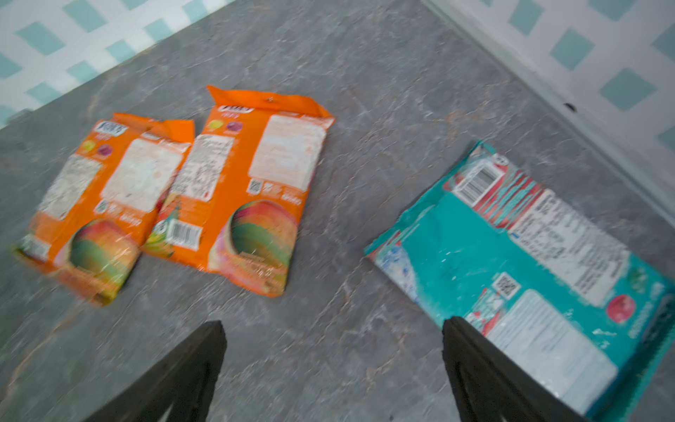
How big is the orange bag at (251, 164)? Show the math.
True span ≈ 16.3 cm
Edges: (212, 271), (278, 94)
Span in pixels = sqrt((278 - 212)^2 + (271 - 94)^2) = 189 px
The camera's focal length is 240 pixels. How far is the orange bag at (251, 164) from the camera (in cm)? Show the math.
Depth = focal length * true span / span in pixels = 240 * 16.3 / 189 = 20.7 cm
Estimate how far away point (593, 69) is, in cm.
22.2
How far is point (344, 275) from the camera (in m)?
0.194
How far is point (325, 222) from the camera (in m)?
0.211
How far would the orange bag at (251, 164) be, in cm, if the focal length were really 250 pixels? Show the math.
Depth = focal length * true span / span in pixels = 250 * 16.3 / 189 = 21.6 cm
